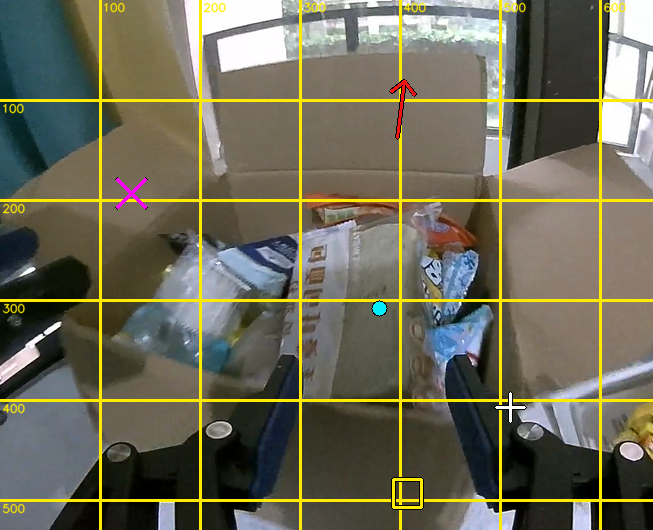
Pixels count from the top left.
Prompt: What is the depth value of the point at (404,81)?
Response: From the lens, the point at (404,81) is about 27.8 centimetres away.

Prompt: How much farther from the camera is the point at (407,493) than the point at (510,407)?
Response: Compared with the point at (510,407), the point at (407,493) is farther from the lens by 5.4 centimetres.

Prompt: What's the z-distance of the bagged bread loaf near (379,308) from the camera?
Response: The bagged bread loaf near (379,308) sits 17.9 centimetres from the camera.

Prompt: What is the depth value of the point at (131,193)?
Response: Relative to the camera, the point at (131,193) sits at a depth of 27.8 centimetres.

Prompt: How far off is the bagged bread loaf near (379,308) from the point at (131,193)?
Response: The direct distance between the point at (131,193) and the bagged bread loaf near (379,308) works out to 24.0 centimetres.

